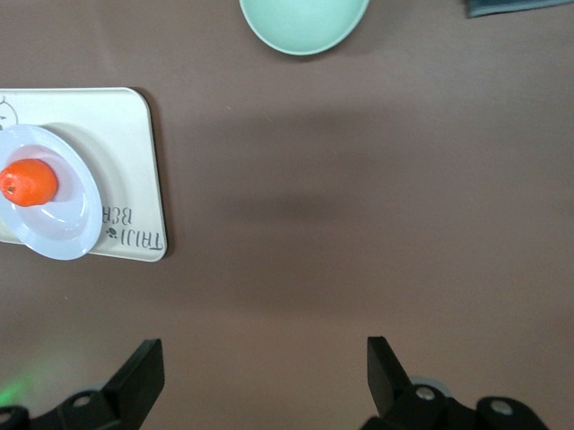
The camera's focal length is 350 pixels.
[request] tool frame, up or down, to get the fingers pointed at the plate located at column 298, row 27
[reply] Go up.
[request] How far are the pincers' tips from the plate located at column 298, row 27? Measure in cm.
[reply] It measures 35.2 centimeters.
